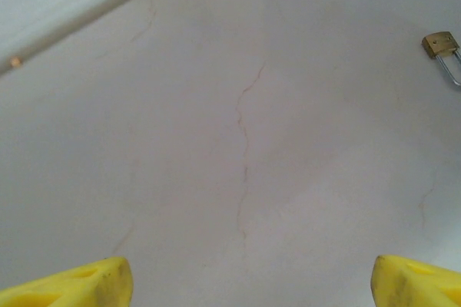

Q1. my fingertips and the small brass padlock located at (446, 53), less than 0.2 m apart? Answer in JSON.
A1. {"result": false}

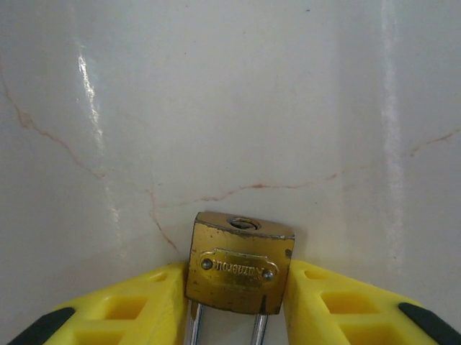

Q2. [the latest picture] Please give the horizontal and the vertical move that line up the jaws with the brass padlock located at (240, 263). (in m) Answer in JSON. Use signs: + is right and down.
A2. {"right_m": 0.001, "down_m": -0.015}

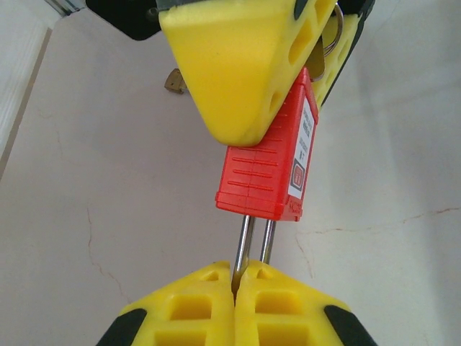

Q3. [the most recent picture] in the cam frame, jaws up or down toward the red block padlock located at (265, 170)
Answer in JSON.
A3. {"result": "up"}

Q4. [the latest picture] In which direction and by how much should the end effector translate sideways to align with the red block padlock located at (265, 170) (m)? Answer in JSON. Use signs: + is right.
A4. {"right_m": 0.008}

